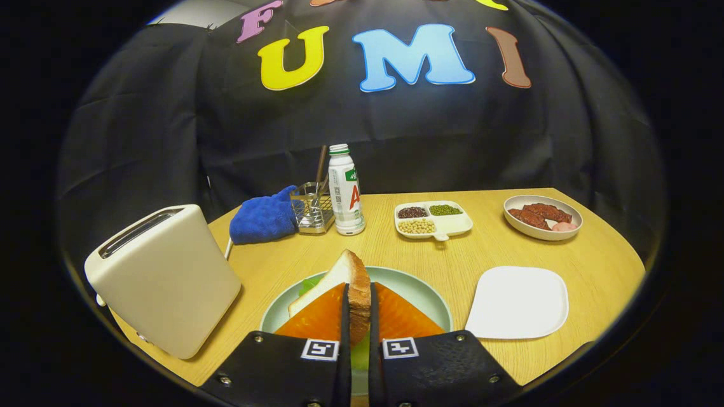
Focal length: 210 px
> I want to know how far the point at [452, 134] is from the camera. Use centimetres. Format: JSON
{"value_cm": 53.7}
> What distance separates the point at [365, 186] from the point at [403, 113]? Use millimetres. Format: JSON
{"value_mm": 290}
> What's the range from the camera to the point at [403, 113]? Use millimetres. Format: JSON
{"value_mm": 546}
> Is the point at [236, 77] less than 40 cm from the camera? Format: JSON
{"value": false}
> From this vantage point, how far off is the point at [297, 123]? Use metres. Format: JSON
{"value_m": 0.647}
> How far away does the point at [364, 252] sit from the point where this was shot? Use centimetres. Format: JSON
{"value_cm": 36.7}
